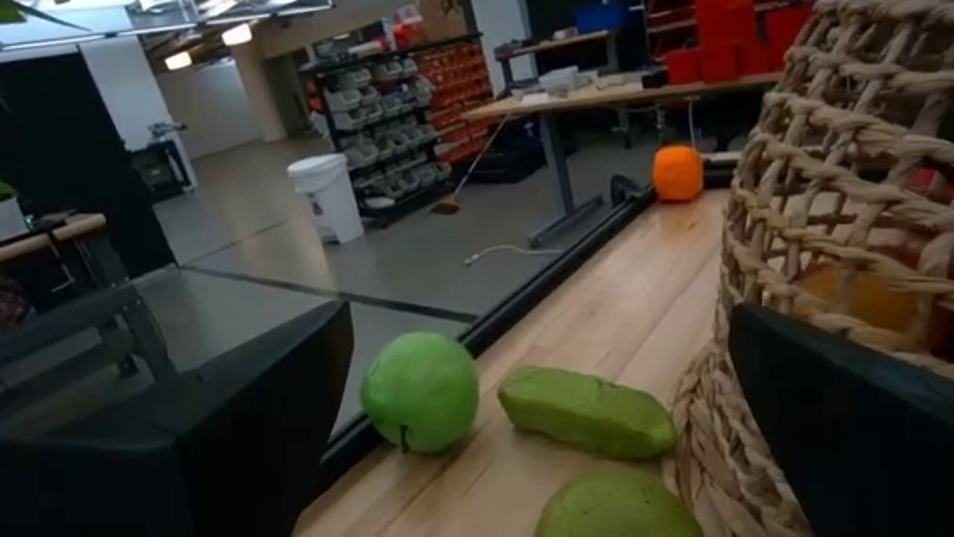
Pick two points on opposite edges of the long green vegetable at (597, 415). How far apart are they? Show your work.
Physical span ≈ 11.6 cm
Edge pixels: (500, 388), (675, 438)
Apparent span = √((675 - 500)² + (438 - 388)²) = 182 px
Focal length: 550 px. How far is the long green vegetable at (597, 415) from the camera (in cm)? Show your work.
Depth = focal length × physical span / apparent span = 550 × 11.6 / 182 = 35.1 cm
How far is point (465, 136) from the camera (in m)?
4.63
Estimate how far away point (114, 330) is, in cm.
232.2
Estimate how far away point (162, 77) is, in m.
5.32
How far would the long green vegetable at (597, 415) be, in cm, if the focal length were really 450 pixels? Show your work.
Depth = focal length × physical span / apparent span = 450 × 11.6 / 182 = 28.7 cm
